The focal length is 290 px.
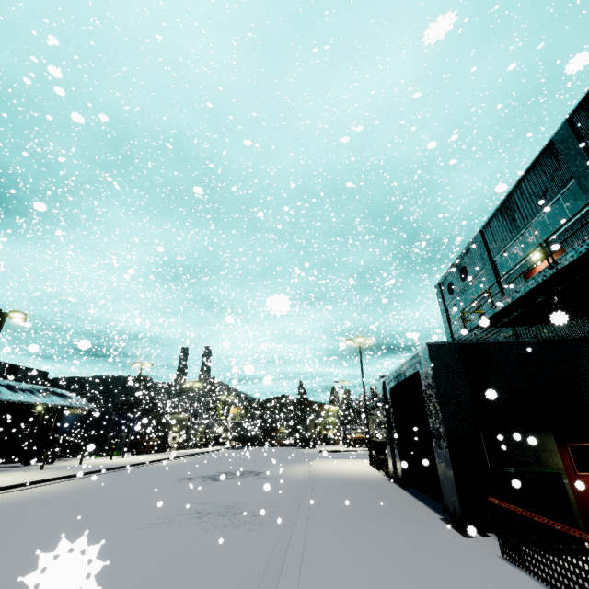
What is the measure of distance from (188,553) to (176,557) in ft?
1.00

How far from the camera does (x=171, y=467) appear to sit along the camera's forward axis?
25219 millimetres

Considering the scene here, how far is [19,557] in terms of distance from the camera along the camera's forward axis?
6965 millimetres

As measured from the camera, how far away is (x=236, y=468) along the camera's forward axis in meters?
23.4

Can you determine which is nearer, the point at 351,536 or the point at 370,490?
the point at 351,536

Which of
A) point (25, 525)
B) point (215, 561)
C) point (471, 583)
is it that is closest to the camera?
point (471, 583)

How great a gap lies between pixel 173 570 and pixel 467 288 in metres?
24.0

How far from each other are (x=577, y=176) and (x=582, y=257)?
229 inches

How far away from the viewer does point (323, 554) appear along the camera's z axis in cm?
621

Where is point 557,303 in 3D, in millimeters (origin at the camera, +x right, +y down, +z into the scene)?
(12309, 410, 13797)

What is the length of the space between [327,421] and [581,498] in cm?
5975

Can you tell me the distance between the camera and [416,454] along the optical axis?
12719mm

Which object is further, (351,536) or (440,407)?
(440,407)

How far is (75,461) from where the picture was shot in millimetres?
30000

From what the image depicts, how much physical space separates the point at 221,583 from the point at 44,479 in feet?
59.9

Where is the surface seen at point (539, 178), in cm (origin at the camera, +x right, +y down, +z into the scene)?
(1260, -598, 1513)

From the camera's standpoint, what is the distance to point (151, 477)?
64.0 ft

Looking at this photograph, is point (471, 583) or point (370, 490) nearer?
point (471, 583)

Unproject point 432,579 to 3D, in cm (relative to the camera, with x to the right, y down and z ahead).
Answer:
(238, 493, 510)

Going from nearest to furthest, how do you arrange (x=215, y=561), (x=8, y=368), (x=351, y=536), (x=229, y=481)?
(x=215, y=561), (x=351, y=536), (x=229, y=481), (x=8, y=368)

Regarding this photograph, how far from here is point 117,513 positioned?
10.8 metres

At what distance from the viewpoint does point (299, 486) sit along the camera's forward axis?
1514 centimetres

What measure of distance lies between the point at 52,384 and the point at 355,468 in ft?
150
